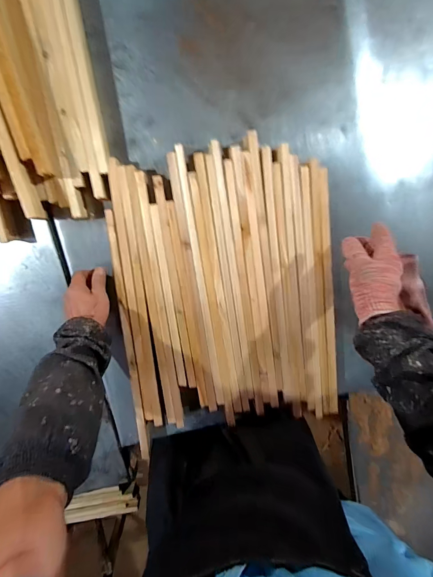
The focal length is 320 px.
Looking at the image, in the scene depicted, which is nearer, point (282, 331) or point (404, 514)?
point (282, 331)

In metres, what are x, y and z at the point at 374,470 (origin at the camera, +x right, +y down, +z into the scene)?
(0.368, 0.425, 0.778)

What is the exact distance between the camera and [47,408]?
394mm

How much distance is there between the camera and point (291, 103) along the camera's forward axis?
595mm

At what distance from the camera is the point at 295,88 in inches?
23.28

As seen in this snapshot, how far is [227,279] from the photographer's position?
59.5 centimetres

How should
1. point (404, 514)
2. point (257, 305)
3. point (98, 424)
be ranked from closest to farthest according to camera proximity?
point (98, 424)
point (257, 305)
point (404, 514)

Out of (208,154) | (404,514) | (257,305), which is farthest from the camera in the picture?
(404,514)

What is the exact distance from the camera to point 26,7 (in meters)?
0.468

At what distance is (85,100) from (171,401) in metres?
0.568

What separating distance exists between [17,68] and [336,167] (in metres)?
0.577

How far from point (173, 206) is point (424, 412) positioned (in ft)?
1.547

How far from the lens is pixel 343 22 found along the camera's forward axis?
0.574 meters

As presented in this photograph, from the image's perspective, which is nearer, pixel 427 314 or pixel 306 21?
pixel 306 21

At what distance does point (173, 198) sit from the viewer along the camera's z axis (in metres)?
0.557

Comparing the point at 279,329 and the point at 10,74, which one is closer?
the point at 10,74

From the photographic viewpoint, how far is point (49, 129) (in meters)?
0.510

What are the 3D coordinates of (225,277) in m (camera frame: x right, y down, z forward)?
(0.015, -0.021, 0.594)

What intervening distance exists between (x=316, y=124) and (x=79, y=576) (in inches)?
53.05

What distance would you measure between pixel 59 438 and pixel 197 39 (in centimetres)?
67.3

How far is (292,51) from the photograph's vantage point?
0.574 metres

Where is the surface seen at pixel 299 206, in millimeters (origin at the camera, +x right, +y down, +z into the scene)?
(151, -151, 581)

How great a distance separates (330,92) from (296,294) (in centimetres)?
39.0
